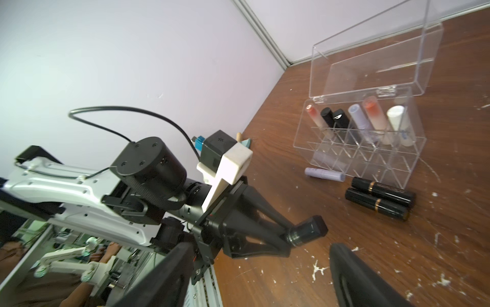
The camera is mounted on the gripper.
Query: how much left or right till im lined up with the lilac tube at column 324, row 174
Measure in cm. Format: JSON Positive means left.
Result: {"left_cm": -14.1}
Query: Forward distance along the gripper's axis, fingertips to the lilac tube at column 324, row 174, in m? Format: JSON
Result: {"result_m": 0.227}
